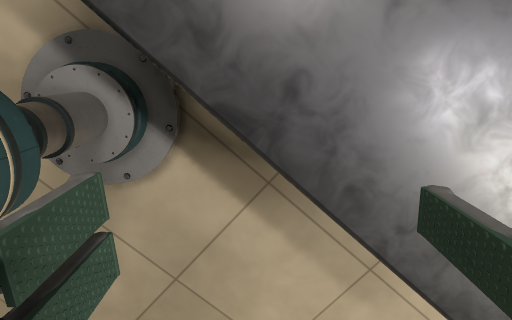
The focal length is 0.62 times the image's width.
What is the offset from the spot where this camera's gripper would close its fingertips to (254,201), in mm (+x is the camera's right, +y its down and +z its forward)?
(-11, 138, 1142)

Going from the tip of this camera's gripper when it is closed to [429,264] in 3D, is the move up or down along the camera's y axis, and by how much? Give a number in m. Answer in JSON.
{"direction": "down", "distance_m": 0.133}

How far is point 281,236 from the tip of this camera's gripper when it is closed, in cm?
122.6

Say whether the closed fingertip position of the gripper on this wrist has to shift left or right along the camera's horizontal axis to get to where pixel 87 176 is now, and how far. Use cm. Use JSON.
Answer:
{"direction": "left", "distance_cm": 8.6}

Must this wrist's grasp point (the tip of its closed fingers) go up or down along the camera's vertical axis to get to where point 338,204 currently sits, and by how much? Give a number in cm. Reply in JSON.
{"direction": "down", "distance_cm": 3.5}

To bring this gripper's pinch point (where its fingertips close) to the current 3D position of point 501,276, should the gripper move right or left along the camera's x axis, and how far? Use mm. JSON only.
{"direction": "right", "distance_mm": 84}

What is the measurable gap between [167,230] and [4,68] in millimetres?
846

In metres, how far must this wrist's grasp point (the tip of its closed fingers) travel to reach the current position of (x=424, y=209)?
0.08

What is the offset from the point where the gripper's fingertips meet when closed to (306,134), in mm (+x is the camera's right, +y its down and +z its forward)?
(66, -66, 275)

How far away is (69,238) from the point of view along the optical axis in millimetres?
136

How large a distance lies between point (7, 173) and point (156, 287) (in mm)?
1033

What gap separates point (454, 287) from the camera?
51.7cm

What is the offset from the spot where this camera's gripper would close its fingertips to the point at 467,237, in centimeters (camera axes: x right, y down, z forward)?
(8.3, 0.2, -3.9)

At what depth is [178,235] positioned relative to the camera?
4.445 feet

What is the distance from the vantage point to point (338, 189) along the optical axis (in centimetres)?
47.0

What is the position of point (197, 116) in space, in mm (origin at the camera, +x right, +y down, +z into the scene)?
(-221, -164, 1220)

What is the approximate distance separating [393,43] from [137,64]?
3.081ft

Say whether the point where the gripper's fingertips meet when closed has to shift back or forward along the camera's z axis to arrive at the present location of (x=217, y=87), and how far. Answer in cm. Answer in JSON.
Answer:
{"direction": "forward", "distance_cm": 25.7}

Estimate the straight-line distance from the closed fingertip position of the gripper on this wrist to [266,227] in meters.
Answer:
1.20

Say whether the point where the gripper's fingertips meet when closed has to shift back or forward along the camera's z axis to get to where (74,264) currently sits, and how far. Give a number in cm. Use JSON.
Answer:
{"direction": "back", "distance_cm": 2.9}
